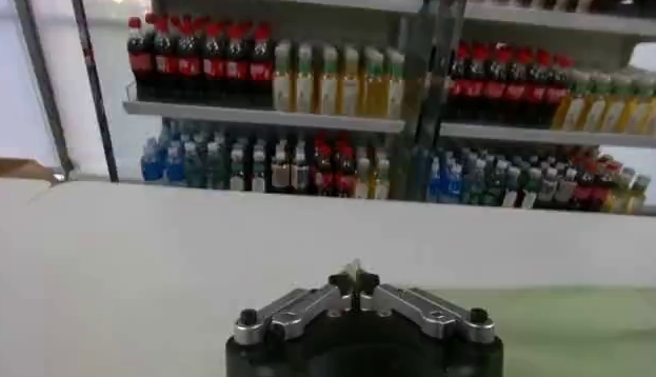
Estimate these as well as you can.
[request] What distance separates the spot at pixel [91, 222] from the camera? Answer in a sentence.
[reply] The z-distance from the camera to the spot at pixel [91, 222] is 371 millimetres.
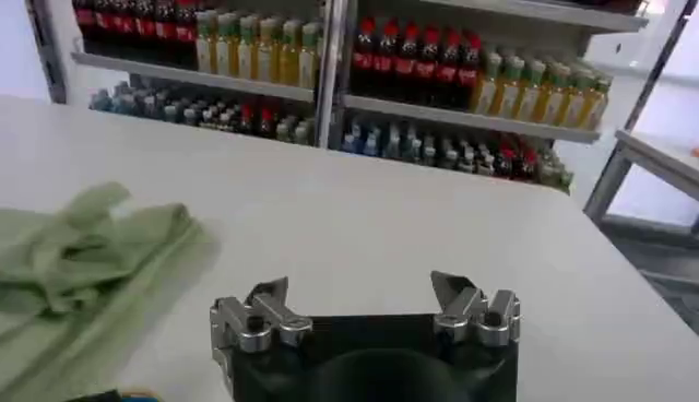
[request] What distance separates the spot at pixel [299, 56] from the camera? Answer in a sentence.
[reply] The z-distance from the camera to the spot at pixel [299, 56] is 1225 millimetres.
